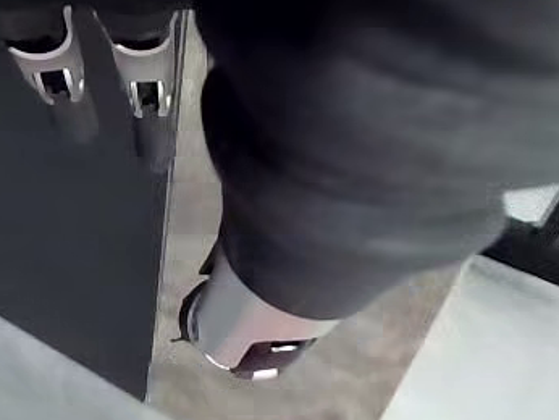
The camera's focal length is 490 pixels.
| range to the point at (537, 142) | 6.5 cm. |
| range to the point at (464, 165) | 6.4 cm. |
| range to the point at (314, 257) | 8.2 cm. |
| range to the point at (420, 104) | 5.7 cm. |
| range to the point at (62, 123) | 18.0 cm. |
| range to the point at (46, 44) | 13.3 cm. |
